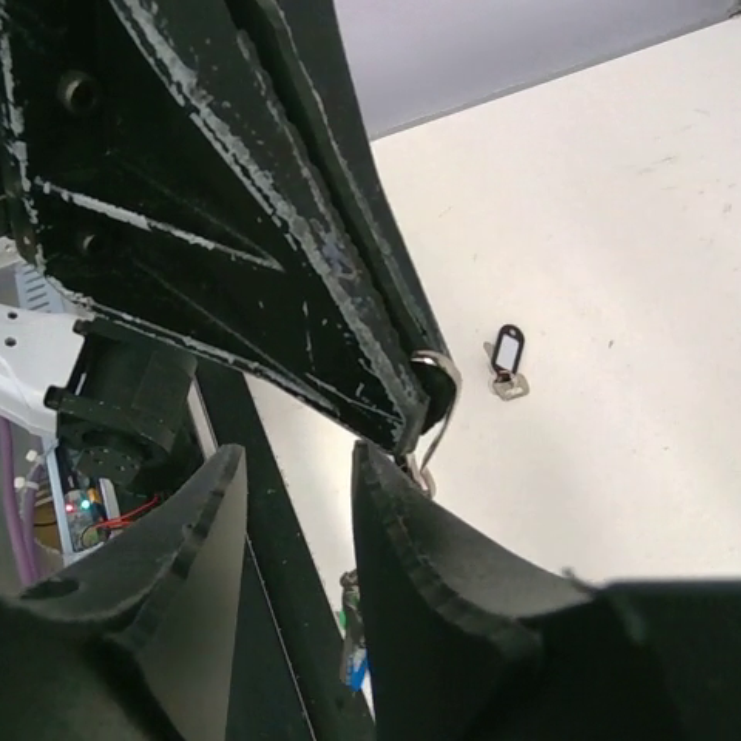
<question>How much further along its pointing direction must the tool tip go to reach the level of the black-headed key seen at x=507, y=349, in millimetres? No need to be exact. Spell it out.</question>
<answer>Two hundred fifty-eight millimetres</answer>
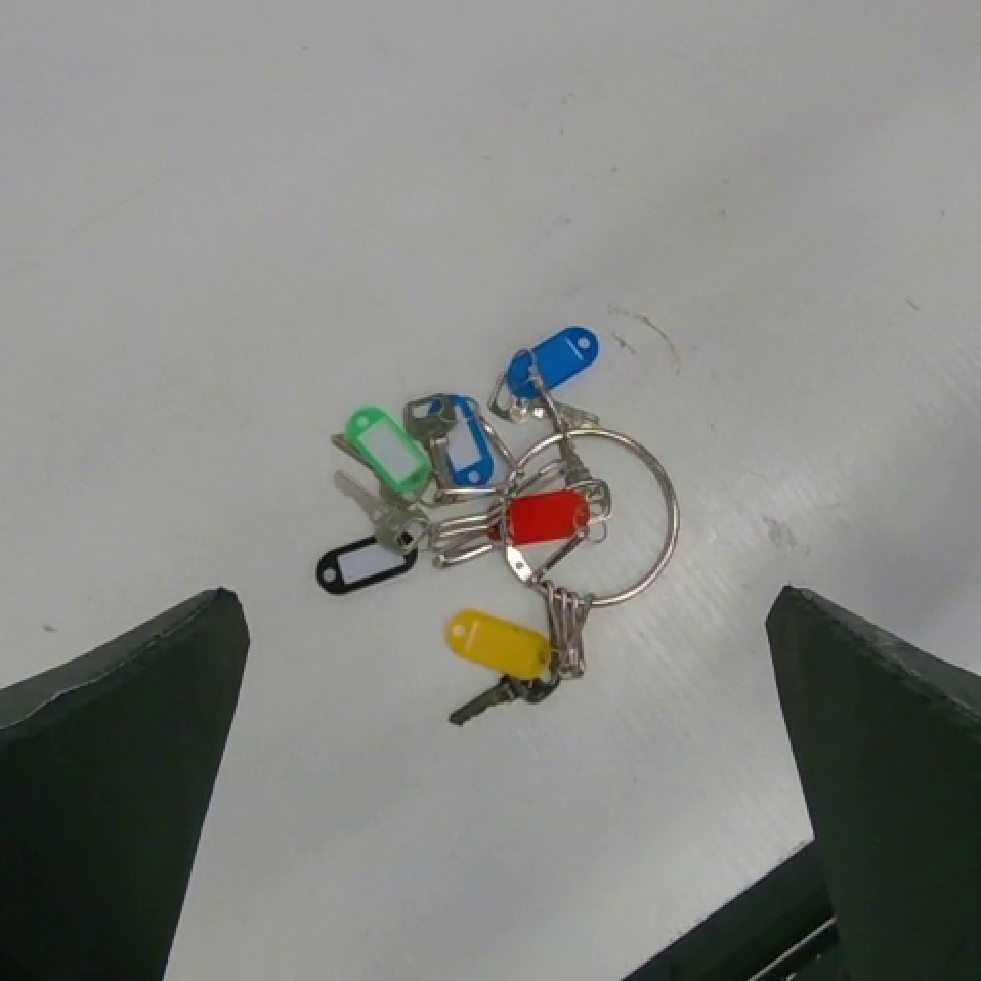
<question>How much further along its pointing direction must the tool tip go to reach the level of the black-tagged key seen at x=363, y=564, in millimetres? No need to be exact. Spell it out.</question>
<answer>One hundred sixty-one millimetres</answer>
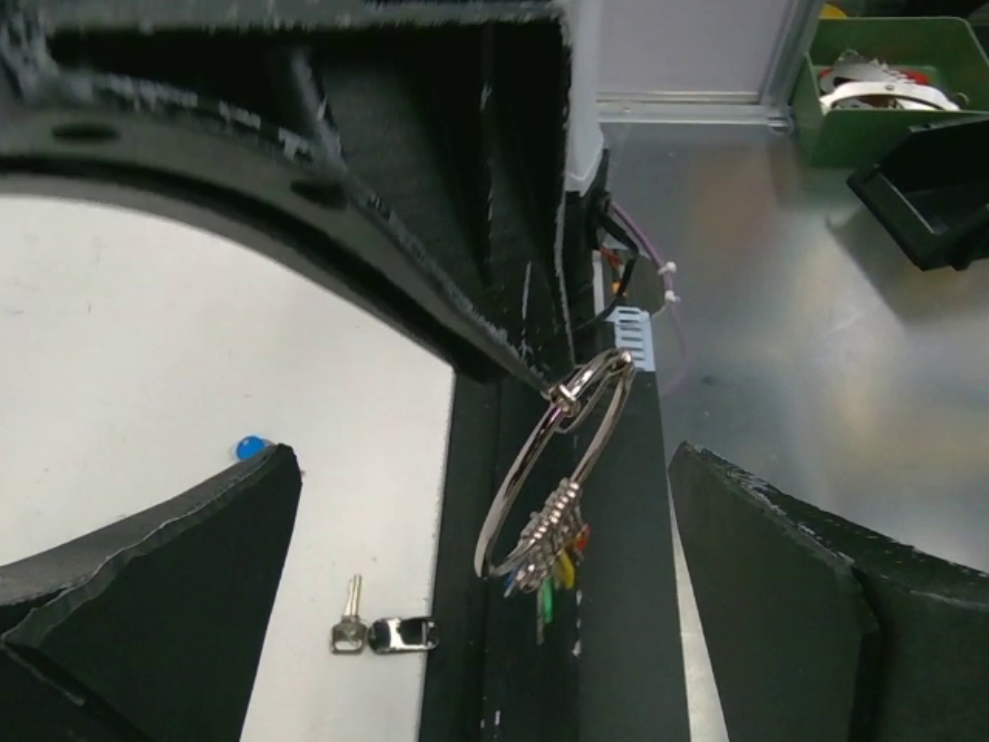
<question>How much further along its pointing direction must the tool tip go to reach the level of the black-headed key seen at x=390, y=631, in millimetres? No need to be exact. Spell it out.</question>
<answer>Seventy millimetres</answer>
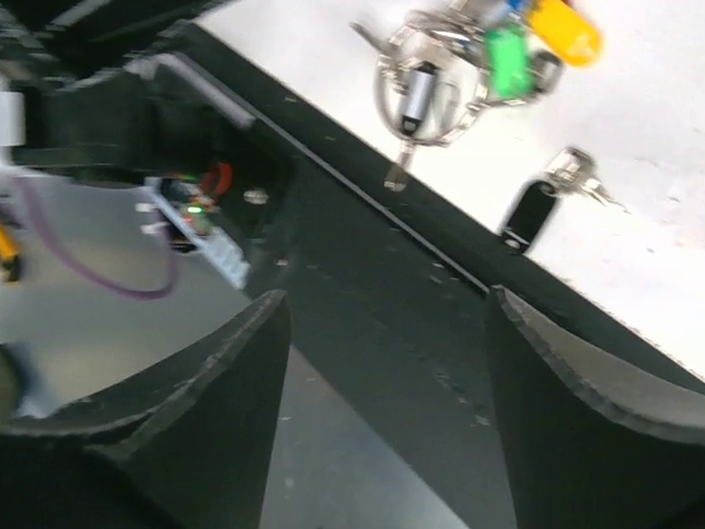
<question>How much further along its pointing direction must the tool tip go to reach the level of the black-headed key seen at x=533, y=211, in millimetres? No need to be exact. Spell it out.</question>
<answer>One hundred thirty-one millimetres</answer>
